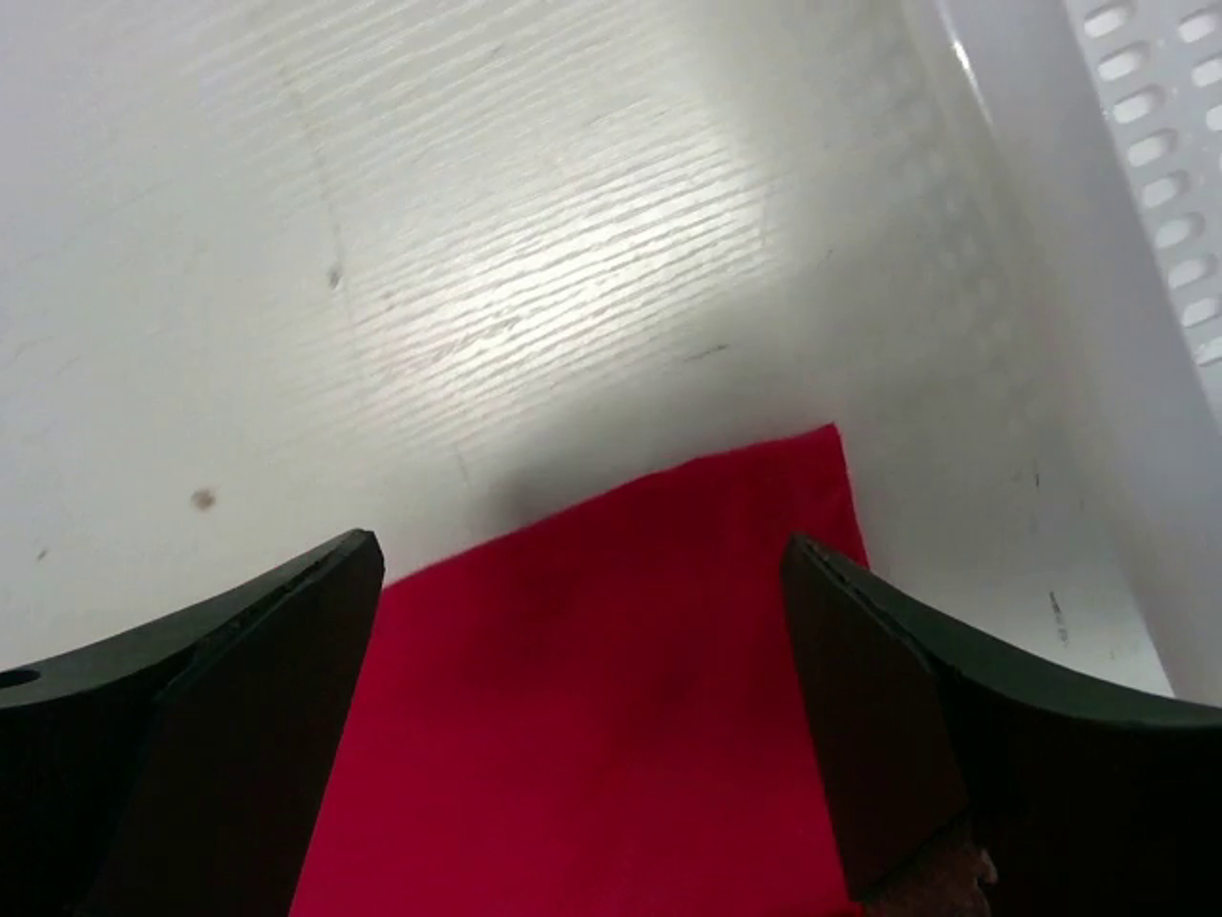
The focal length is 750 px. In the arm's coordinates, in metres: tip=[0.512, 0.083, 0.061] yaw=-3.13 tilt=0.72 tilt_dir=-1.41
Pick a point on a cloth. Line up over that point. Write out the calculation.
Cloth: at (579, 740)
Spot straight below the gripper: (611, 503)
Offset right in the image ≈ -0.009 m
Offset up in the image ≈ -0.068 m
Image right, in the arm's axes = (cos(yaw), sin(yaw)) = (cos(-3.13), sin(-3.13)) = (-1.000, -0.012)
Image up, in the arm's axes = (-sin(yaw), cos(yaw)) = (0.012, -1.000)
Move = offset right × image right + offset up × image up = -0.009 × (-1.000, -0.012) + (-0.068) × (0.012, -1.000) = (0.008, 0.068) m
Target = tip + move = (0.512, 0.083) + (0.008, 0.068) = (0.520, 0.151) m
Distance to move = √(0.008² + 0.068²) = 0.068 m
Lined up already (within 0.02 m)? 0.068 ≥ 0.02, so no
